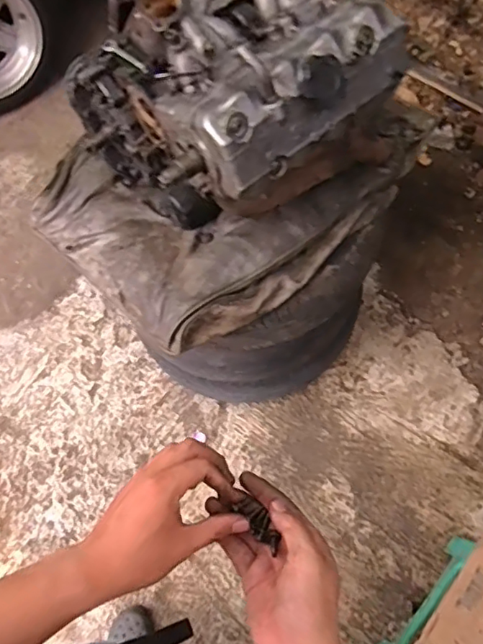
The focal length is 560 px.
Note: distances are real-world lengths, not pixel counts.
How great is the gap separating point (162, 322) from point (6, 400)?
75.6cm

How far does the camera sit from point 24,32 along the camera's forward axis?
1.649 m

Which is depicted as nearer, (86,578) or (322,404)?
(86,578)

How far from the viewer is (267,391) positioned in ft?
4.182

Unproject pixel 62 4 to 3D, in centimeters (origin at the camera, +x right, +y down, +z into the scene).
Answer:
(-52.7, -93.4, 166.2)

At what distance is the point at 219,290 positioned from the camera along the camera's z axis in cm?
89.2

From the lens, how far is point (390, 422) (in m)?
1.354

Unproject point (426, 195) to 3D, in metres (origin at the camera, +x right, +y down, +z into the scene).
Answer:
(0.515, -0.352, 1.556)

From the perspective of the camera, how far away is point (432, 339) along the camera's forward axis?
4.610ft

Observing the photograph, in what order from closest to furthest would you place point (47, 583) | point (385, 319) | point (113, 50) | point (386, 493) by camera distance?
point (47, 583) < point (113, 50) < point (386, 493) < point (385, 319)

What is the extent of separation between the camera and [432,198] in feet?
5.087

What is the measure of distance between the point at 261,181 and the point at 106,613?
103.6cm

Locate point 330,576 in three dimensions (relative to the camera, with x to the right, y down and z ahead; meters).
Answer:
(0.067, 0.193, 0.420)

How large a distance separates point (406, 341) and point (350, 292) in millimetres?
414

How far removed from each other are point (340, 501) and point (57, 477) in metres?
0.692

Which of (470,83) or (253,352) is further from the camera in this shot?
(470,83)

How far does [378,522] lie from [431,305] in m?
0.557

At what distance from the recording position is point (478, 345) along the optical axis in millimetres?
1382

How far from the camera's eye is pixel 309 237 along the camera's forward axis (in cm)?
90.7

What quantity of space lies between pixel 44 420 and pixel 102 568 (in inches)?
43.07

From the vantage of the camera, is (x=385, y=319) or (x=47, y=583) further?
(x=385, y=319)

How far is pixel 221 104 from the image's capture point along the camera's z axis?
0.673 m

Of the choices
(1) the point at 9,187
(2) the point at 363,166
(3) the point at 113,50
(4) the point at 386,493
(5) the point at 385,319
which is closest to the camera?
(3) the point at 113,50
